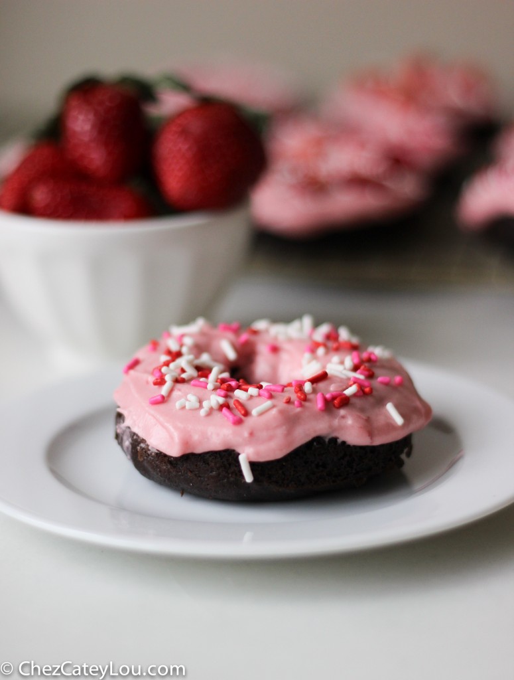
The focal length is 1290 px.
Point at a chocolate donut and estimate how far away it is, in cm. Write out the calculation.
Pixel: (266, 410)
Opposite edges: (119, 410), (429, 410)
Size in the image = 429 - 119 = 310 px
Physical size ≈ 7.9 cm
Depth = focal length × physical size / size in the image = 1290 × 7.9 / 310 = 32.9 cm
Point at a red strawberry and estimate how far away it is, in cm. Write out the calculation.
Pixel: (85, 200)
Opposite edges: (28, 196), (149, 206)
Size in the image = √((149 - 28)² + (206 - 196)²) = 121 px
Physical size ≈ 4.2 cm
Depth = focal length × physical size / size in the image = 1290 × 4.2 / 121 = 44.8 cm
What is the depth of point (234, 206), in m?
0.46
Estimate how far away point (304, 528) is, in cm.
30.7
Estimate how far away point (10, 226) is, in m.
0.43
